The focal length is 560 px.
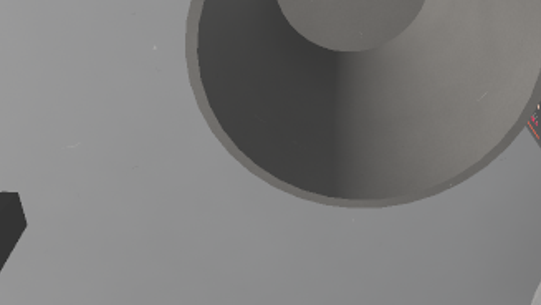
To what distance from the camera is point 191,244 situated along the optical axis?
282mm

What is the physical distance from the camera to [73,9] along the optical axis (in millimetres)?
220

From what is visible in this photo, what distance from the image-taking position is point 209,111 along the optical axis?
0.15 meters

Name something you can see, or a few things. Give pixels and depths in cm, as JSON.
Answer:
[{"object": "cup", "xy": [371, 35], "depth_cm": 21.2}]

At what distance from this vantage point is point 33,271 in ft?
0.98

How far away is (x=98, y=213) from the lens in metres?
0.28

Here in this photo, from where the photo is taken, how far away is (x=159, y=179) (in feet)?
0.86

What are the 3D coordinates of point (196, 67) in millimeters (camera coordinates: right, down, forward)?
(-19, -22, 141)

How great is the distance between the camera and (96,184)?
26.6 cm

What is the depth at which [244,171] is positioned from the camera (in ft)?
0.84

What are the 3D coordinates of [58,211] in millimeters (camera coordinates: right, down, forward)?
(-100, 27, 276)

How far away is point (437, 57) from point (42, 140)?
6.83 inches
